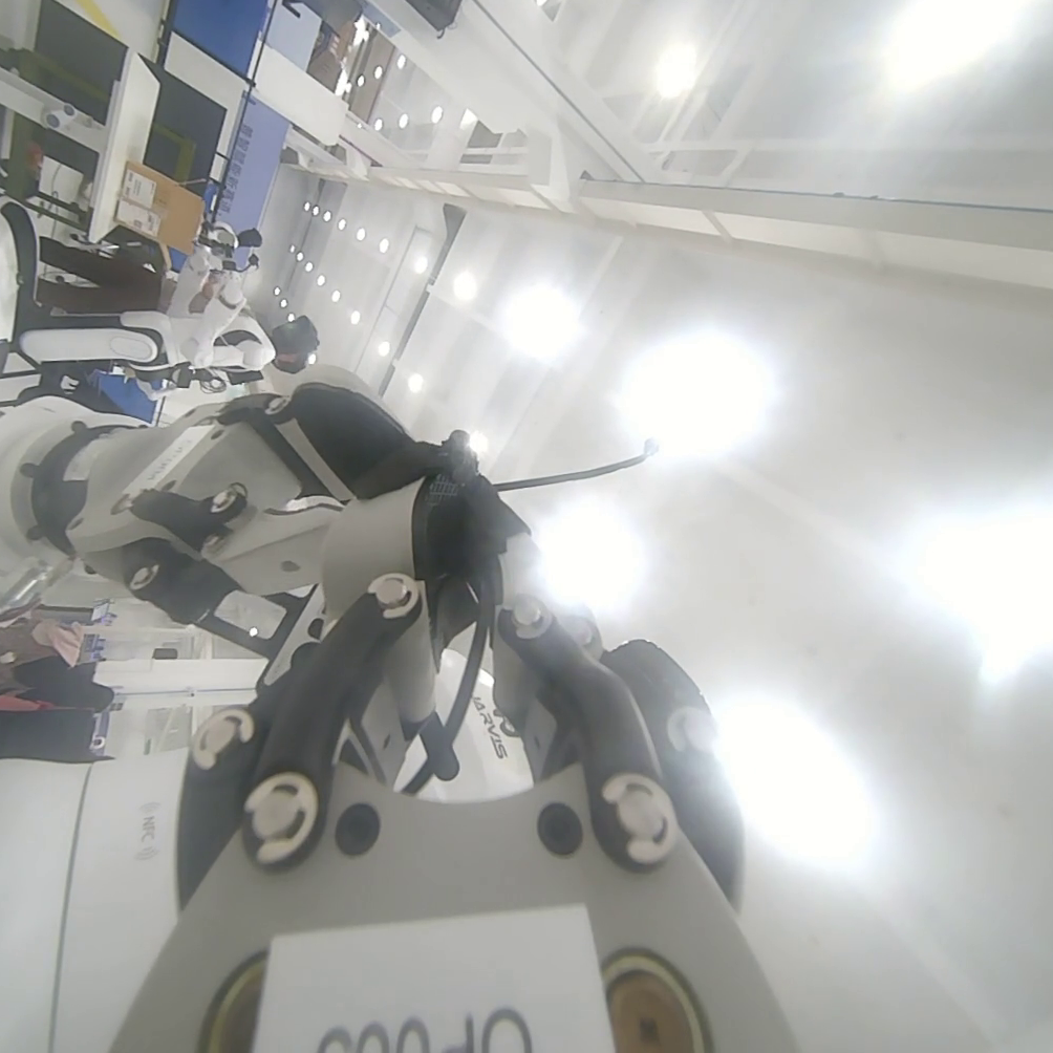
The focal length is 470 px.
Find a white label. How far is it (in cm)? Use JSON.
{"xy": [517, 982], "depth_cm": 5.0}
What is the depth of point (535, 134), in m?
4.36
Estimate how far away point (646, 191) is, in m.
3.57
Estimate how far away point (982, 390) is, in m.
2.14
